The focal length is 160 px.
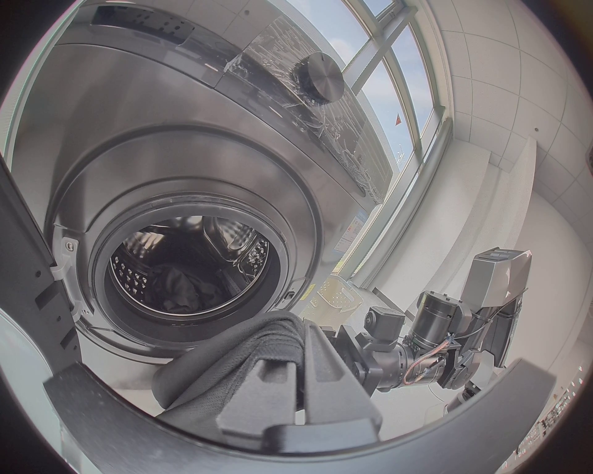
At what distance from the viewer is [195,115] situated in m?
0.102

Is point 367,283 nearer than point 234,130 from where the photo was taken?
No

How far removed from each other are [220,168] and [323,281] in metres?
0.353

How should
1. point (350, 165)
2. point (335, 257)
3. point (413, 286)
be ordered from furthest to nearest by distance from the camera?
point (413, 286)
point (335, 257)
point (350, 165)

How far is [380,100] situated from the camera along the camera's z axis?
3.011 ft

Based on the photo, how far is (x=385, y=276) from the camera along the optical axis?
2010 mm

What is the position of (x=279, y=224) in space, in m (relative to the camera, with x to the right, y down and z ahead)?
(-0.025, -0.017, 0.231)

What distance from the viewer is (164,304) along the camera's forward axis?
10.92 inches

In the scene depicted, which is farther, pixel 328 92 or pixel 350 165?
pixel 350 165

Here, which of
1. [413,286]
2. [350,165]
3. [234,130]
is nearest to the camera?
[234,130]

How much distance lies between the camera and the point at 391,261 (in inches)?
78.20

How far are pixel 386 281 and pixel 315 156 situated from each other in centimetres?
229.7

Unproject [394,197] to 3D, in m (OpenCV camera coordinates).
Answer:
(1.182, -0.466, 1.717)

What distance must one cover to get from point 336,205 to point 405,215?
2006 mm

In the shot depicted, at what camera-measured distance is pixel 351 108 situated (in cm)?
18.0

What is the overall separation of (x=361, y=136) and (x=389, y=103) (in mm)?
1438

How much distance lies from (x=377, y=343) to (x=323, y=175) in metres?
0.223

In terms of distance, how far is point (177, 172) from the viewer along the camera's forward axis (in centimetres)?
12.4

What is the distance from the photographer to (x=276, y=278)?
31.0cm

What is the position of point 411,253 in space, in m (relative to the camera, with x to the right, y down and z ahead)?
(1.525, 0.224, 1.837)

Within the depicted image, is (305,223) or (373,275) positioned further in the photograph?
(373,275)

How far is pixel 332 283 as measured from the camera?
1035mm

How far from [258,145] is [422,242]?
2344 millimetres
